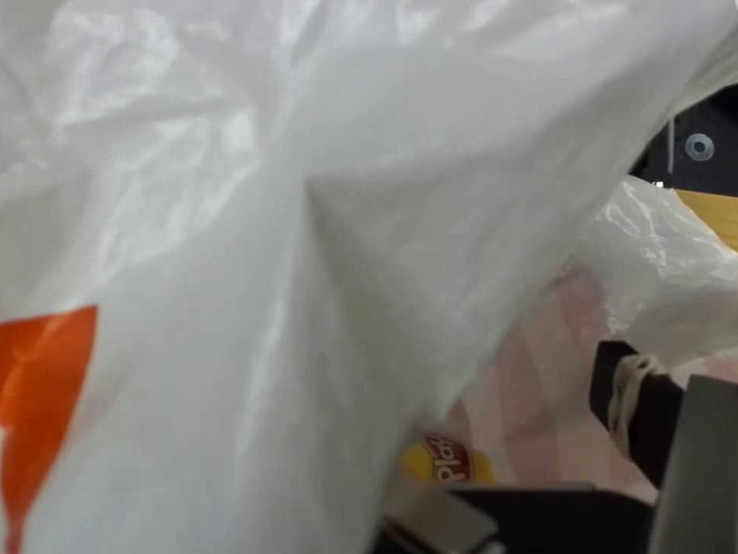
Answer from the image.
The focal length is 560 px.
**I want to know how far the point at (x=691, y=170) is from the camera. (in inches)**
~14.9 inches

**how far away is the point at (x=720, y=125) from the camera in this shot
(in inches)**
~15.2 inches

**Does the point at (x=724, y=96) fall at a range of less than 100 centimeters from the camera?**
Yes

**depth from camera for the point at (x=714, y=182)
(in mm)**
~379 millimeters

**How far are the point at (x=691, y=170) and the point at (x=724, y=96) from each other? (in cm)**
~6.0 centimeters

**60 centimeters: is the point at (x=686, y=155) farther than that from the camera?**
No

